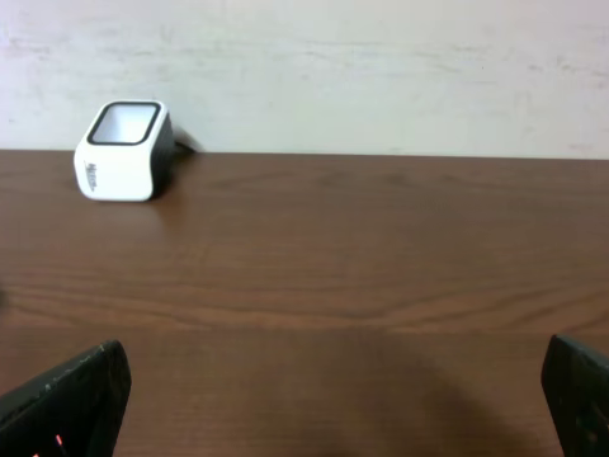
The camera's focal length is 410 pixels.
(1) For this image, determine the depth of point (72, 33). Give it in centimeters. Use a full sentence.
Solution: The estimated depth of point (72, 33) from the camera is 54.9 cm.
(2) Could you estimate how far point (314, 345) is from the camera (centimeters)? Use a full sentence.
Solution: The distance between the lens and point (314, 345) is 30.8 cm.
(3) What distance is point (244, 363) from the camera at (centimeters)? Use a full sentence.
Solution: Relative to the camera, point (244, 363) sits at a depth of 29.6 cm.
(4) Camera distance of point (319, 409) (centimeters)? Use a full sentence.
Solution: From where the picture was taken, point (319, 409) is about 26.4 cm away.
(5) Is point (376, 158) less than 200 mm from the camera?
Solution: No.
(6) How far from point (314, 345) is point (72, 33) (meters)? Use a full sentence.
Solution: Taking depth into account, point (72, 33) and point (314, 345) are 0.518 m apart.
